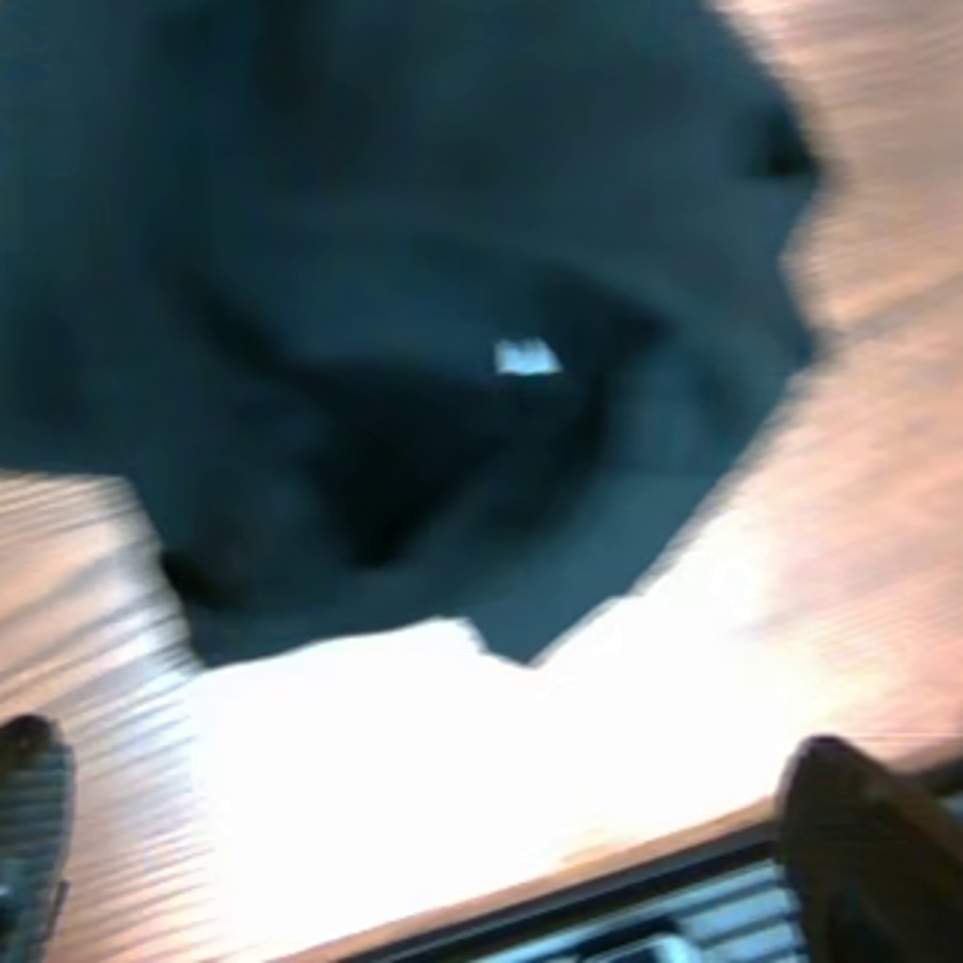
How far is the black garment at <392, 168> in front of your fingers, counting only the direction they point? Measured along the approach axis, the fingertips are short of the black garment at <392, 168> by 174 mm.
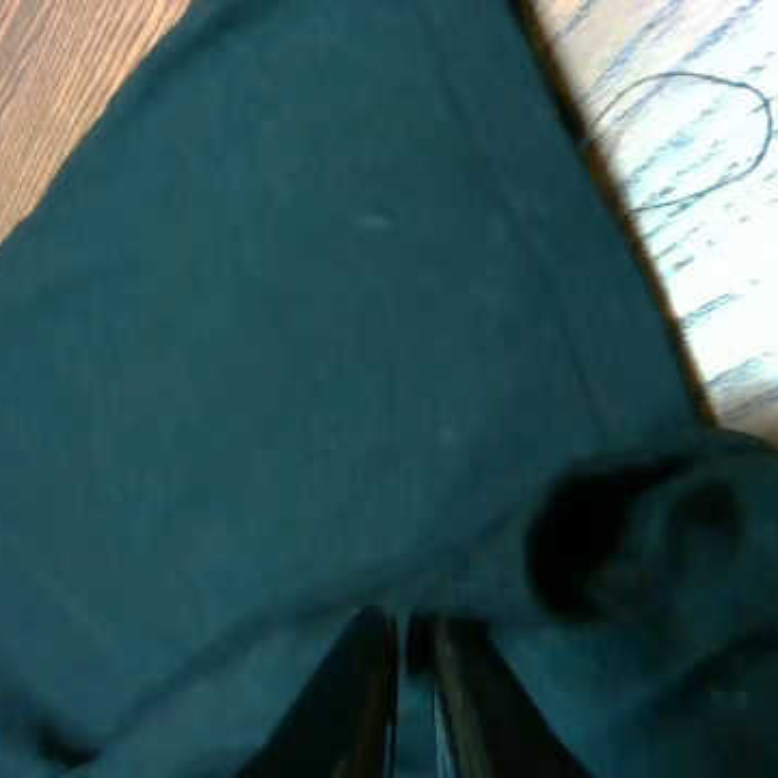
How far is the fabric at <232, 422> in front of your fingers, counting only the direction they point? Measured along the approach axis, the fingertips are short of the fabric at <232, 422> by 108 mm.
